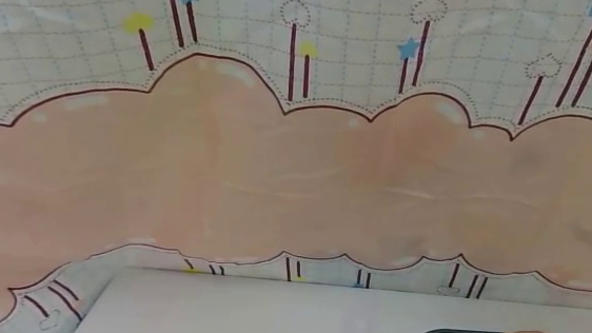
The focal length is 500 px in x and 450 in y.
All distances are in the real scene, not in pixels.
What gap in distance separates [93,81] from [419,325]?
0.517 meters

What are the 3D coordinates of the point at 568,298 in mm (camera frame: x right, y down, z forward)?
(388, 206, 662)

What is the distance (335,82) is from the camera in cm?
47.4

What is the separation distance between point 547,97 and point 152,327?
0.596m

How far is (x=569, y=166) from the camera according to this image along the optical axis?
0.527 meters

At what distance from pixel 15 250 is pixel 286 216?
0.303m

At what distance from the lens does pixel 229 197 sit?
2.067 ft

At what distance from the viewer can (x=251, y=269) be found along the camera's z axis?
2.477ft

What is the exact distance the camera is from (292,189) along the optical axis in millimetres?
603

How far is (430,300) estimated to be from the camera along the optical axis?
0.720 m

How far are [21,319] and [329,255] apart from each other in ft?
1.256

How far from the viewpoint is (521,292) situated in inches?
26.36

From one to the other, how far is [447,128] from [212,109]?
0.242 m

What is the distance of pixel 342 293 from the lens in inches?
29.34

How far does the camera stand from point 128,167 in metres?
0.595

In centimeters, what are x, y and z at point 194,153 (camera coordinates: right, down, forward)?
(-10.9, -1.5, 57.8)

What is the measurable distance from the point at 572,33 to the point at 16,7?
1.497ft

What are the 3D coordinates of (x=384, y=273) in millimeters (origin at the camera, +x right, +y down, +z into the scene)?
(128, 171, 711)
